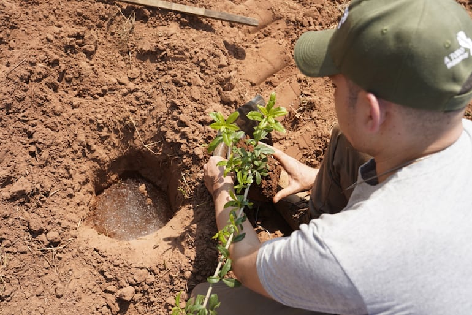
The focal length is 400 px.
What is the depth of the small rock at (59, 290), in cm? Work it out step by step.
Edge pixels: (59, 283), (59, 298)
Real size ≈ 8.6 cm
Apparent size = 298 - 283 = 15 px
Depth = focal length * real size / apparent size = 400 * 8.6 / 15 = 229.3 cm
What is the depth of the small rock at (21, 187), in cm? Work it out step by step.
Edge pixels: (9, 189), (31, 189)
Real size ≈ 13.6 cm
Apparent size = 31 - 9 = 22 px
Depth = focal length * real size / apparent size = 400 * 13.6 / 22 = 247.3 cm
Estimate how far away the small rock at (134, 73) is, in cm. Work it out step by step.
Edge pixels: (126, 73), (140, 73)
Real size ≈ 9.4 cm
Apparent size = 140 - 126 = 14 px
Depth = focal length * real size / apparent size = 400 * 9.4 / 14 = 268.6 cm
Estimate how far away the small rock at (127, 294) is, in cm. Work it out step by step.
Edge pixels: (116, 293), (135, 293)
Real size ≈ 10.4 cm
Apparent size = 135 - 116 = 19 px
Depth = focal length * real size / apparent size = 400 * 10.4 / 19 = 218.9 cm
